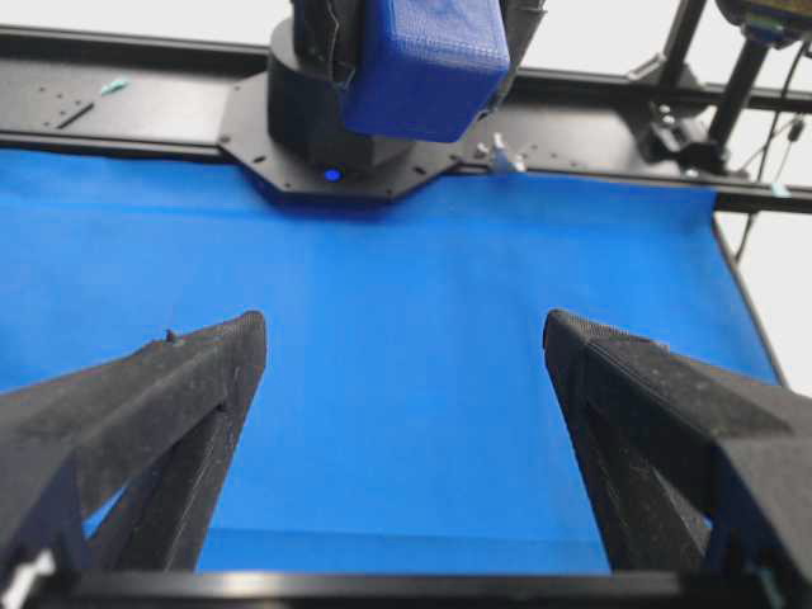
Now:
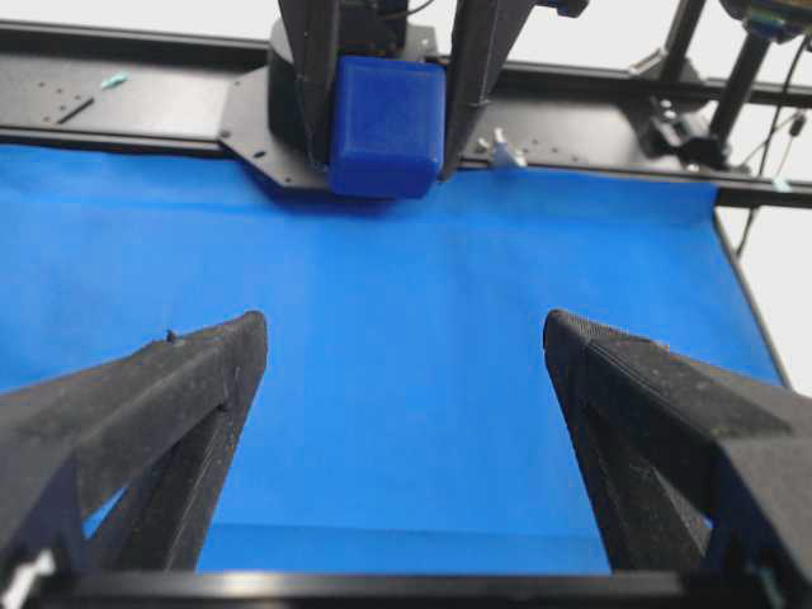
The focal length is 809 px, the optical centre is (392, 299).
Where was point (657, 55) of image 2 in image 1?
[656, 60]
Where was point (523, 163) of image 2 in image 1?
[522, 168]
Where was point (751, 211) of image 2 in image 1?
[750, 216]
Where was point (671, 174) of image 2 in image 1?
[670, 179]
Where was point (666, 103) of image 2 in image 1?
[665, 108]
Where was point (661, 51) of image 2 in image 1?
[660, 56]
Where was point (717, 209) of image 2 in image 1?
[716, 215]
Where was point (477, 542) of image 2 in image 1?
[475, 546]
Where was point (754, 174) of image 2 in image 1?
[753, 179]
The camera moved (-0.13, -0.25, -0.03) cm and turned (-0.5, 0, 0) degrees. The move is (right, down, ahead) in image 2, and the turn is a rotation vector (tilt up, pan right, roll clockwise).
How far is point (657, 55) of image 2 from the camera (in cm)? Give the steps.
Same point in image 1: (656, 60)
Lens distortion: small
Without the rotation = (656, 60) rotated by (0.5, 0, 0) degrees = (657, 52)
Parallax in y = 52 - 55 = -3 px, too small to triangulate
Depth by eye ≈ 77.9 cm
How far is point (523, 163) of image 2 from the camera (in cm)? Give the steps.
Same point in image 1: (522, 168)
Lens distortion: small
Without the rotation = (522, 168) rotated by (0.5, 0, 0) degrees = (522, 161)
Parallax in y = 161 - 163 = -2 px, too small to triangulate
Depth by eye ≈ 66.0 cm
